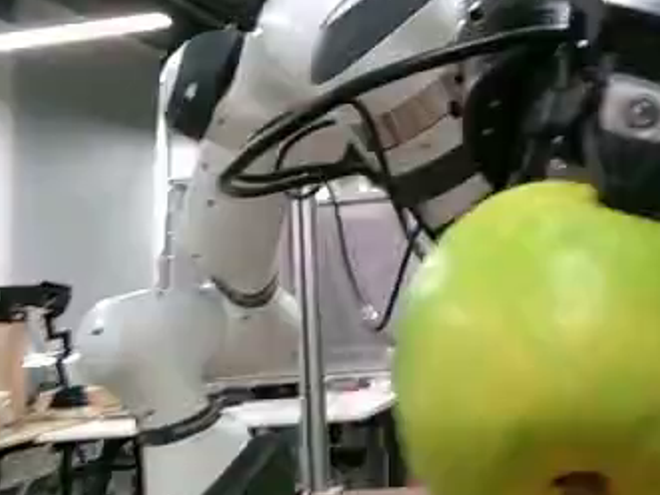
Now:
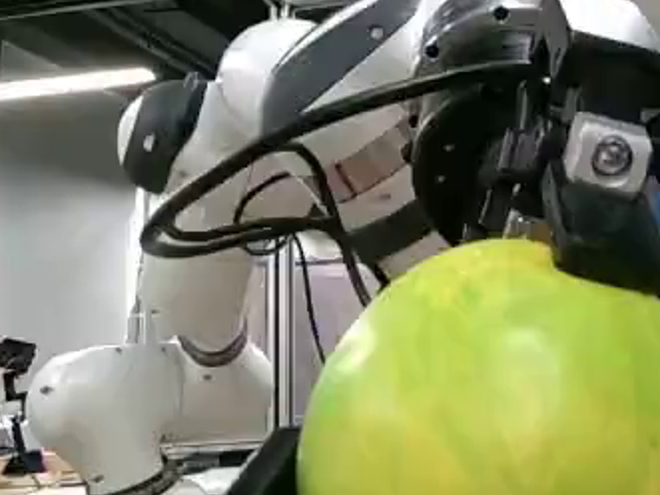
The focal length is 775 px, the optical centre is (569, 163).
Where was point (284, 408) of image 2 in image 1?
[312, 344]
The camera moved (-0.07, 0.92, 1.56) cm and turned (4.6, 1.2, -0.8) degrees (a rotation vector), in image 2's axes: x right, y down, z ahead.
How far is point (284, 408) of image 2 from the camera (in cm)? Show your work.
In image 1: (312, 344)
Lens distortion: small
Without the rotation = (312, 344) rotated by (-4.6, -1.2, 0.8) degrees = (285, 409)
Parallax in x = 285 - 284 = 1 px, too small to triangulate
Depth by eye ≈ 144.5 cm
